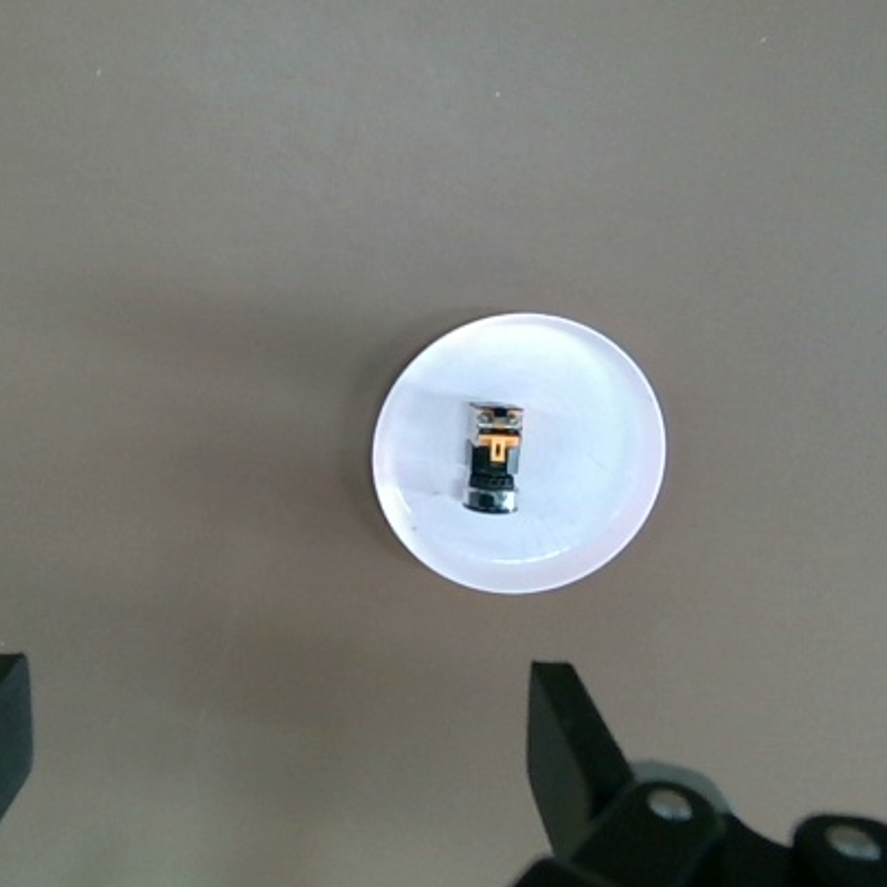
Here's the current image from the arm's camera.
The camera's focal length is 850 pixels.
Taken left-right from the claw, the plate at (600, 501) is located 18 centimetres to the right.
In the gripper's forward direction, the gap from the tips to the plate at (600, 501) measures 39 centimetres.
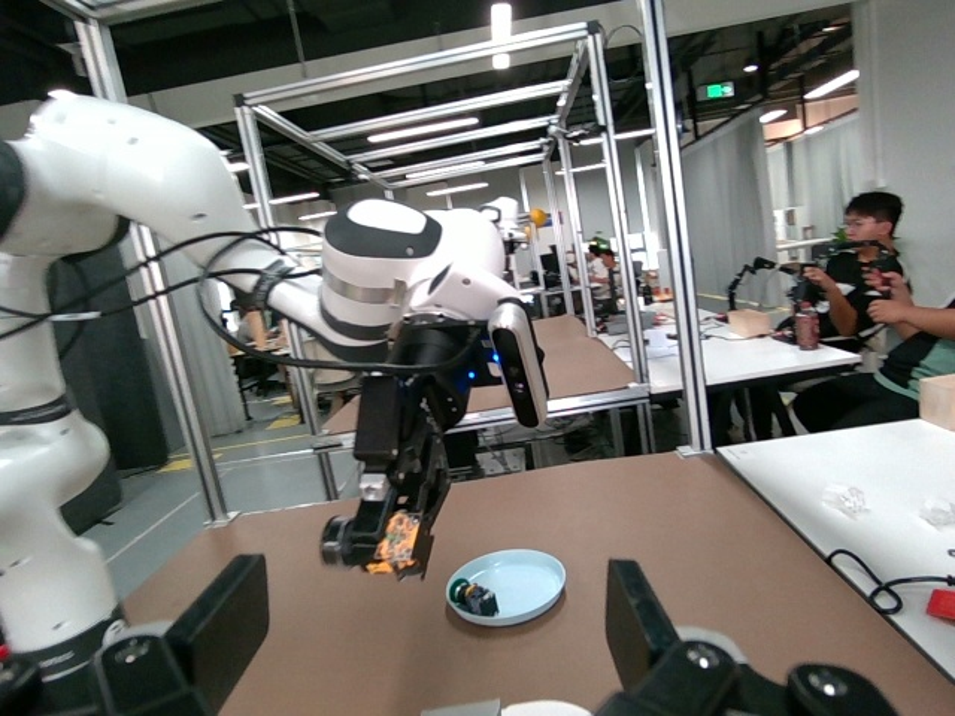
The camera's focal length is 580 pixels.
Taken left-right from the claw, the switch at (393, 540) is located 5 centimetres to the left.
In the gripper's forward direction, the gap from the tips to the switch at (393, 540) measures 26 centimetres.
